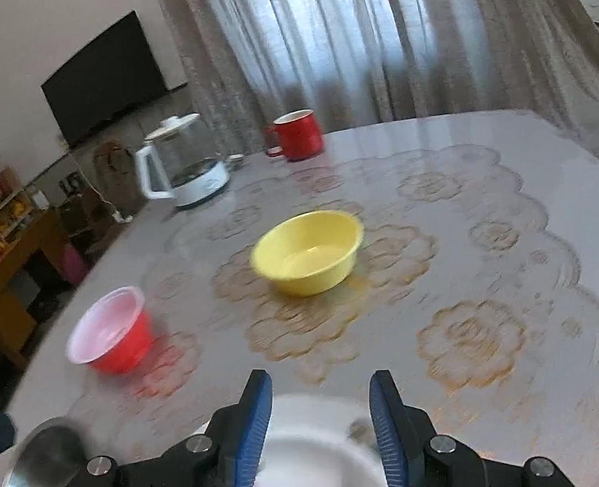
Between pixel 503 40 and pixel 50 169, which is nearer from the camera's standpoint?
pixel 503 40

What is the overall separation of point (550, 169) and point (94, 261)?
2426mm

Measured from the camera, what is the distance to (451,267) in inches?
12.10

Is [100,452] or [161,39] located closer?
[100,452]

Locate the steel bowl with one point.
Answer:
(45, 466)

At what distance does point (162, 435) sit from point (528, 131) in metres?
0.73

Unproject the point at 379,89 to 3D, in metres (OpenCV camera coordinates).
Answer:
(0.399, -0.809, 1.599)

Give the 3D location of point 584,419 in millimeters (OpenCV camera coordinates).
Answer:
(193, 112, 143)

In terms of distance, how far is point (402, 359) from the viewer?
0.799 feet

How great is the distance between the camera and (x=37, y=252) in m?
2.25

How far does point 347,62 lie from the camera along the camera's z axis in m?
1.52

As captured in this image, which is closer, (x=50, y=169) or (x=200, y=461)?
(x=200, y=461)

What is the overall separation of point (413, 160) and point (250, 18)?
1448mm

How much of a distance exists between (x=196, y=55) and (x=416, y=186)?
166.5cm

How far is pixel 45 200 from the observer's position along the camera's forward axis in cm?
234.3

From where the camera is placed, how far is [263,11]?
1.42 m

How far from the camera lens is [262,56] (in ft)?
5.16

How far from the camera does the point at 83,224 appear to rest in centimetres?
225.8
